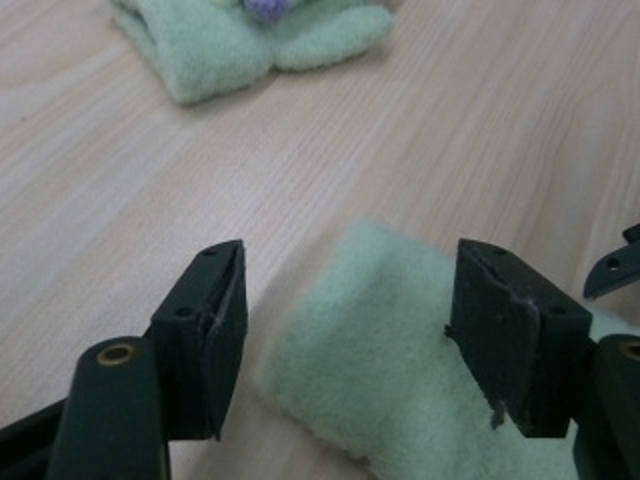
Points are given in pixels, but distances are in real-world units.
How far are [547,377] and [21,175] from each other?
5.82 inches

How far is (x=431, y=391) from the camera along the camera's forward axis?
93 mm

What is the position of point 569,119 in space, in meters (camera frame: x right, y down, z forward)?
(0.106, -0.051, 0.184)

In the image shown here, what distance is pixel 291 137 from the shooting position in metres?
0.155

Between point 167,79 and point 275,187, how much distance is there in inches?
2.03

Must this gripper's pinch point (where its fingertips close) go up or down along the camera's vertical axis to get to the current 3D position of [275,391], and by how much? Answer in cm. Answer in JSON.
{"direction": "down", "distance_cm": 3.1}

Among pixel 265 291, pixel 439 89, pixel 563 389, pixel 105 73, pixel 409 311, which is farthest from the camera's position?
pixel 439 89

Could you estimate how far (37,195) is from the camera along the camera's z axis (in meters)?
0.130

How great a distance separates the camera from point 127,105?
14.8 centimetres

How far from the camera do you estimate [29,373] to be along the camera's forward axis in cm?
11.0

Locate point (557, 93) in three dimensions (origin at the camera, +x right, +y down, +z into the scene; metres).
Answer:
(0.104, -0.064, 0.189)

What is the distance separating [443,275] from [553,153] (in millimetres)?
98

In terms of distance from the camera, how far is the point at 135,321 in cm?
12.0

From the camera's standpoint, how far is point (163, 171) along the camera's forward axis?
140mm

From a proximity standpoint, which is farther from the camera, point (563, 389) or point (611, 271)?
point (611, 271)

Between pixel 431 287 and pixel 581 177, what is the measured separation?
0.105 meters

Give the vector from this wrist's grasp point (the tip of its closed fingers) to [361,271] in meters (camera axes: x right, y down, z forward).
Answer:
(0.002, 0.001, 0.008)

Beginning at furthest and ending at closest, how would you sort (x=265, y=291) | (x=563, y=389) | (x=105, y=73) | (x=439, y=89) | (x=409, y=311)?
(x=439, y=89) → (x=105, y=73) → (x=265, y=291) → (x=409, y=311) → (x=563, y=389)

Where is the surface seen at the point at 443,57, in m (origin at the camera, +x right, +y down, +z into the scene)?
(0.053, -0.079, 0.186)

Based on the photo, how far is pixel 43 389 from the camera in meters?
0.109

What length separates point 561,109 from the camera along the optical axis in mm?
185

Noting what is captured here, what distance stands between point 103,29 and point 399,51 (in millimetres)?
116

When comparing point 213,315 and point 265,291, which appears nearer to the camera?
point 213,315

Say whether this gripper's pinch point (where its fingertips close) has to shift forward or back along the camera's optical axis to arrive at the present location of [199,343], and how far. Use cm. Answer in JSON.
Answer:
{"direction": "back", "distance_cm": 4.6}

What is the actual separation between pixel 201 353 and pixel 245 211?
0.077 m

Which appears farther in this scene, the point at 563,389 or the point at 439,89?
the point at 439,89

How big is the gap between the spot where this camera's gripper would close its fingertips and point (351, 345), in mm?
20
